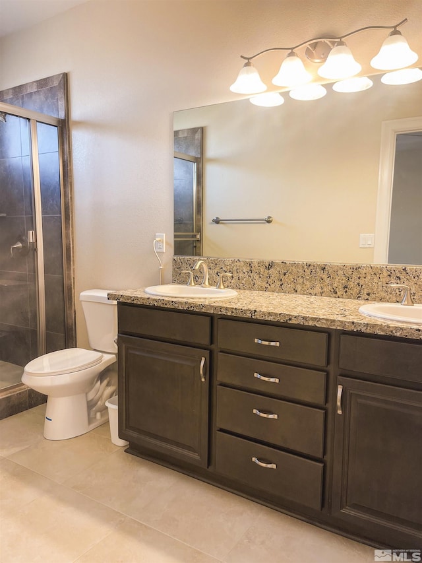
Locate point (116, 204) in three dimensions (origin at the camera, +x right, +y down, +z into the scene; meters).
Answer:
(-0.62, -0.51, 2.67)

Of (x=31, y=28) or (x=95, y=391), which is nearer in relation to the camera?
(x=95, y=391)

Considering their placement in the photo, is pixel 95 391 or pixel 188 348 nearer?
pixel 188 348

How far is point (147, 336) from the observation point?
1.94m

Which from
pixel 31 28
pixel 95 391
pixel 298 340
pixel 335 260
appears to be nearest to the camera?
pixel 298 340

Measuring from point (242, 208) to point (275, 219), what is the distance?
0.66 feet

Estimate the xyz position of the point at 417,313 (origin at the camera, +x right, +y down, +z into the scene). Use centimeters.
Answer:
(84, 13, 165)

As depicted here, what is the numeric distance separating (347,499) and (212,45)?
2.24 m

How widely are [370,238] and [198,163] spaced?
3.33 feet

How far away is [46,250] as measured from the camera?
2.89 meters

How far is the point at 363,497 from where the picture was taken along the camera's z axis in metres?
1.46

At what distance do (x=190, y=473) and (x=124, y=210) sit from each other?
1.60 meters

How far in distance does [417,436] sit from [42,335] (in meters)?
2.47

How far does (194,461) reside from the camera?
72.6 inches

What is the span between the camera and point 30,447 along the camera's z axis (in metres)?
2.21

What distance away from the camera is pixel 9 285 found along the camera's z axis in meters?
2.86

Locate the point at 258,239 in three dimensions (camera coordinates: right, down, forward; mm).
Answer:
(252, -223, 2146)

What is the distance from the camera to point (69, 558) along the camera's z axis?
1.47 metres

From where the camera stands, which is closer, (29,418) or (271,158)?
(271,158)

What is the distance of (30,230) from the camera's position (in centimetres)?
283

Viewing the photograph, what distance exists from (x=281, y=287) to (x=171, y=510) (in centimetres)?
114

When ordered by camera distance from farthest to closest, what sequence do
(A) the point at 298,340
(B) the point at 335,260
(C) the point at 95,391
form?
(C) the point at 95,391
(B) the point at 335,260
(A) the point at 298,340

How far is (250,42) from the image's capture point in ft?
6.77
